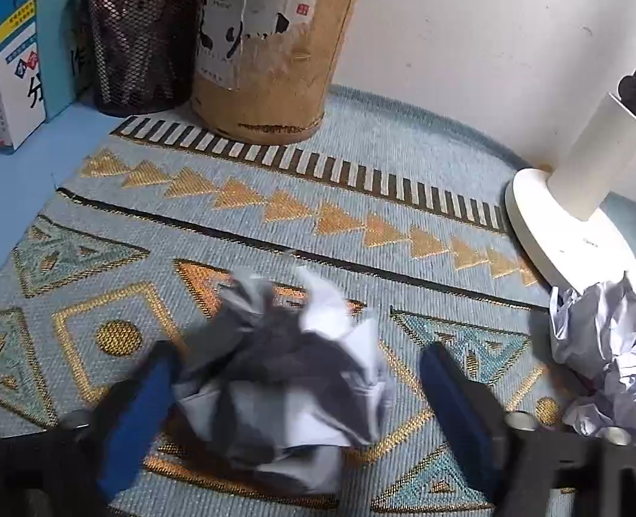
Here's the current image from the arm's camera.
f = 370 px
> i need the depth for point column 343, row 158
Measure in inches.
Close to 9.2 in.
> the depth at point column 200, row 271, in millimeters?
It's about 154 mm away.
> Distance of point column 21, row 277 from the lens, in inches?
The camera is 4.9 in from point column 21, row 277.
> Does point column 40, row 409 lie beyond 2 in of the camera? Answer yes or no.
yes
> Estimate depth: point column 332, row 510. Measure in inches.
The depth is 4.1 in.
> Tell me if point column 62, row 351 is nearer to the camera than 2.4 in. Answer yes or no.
no
